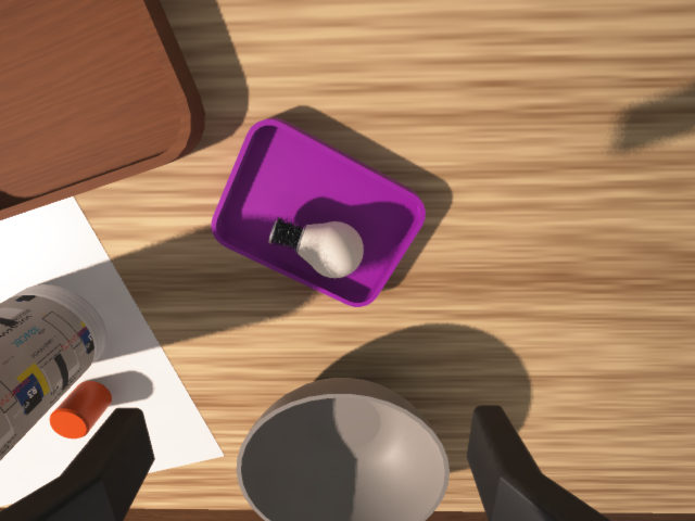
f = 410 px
Question: Which side of the fingers is the bowl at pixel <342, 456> on, and how far over?
Answer: 0.8cm right, roughly.

Question: Which side of the fingers is the cylinder on, and how far over?
Answer: 16.8cm left, roughly.

Question: Which side of the fingers is the spot at pixel <407, 385> on, and how far over?
Answer: 5.5cm right, roughly.

Question: Which side of the fingers is the spot at pixel <173, 187> on, and how far over?
Answer: 9.1cm left, roughly.

Question: Which side of the fingers is the spot at pixel <501, 24> on, and how far over?
Answer: 8.9cm right, roughly.

Question: Straight-line distance, gripper fingertips to the bulb?
Answer: It measures 11.9cm.

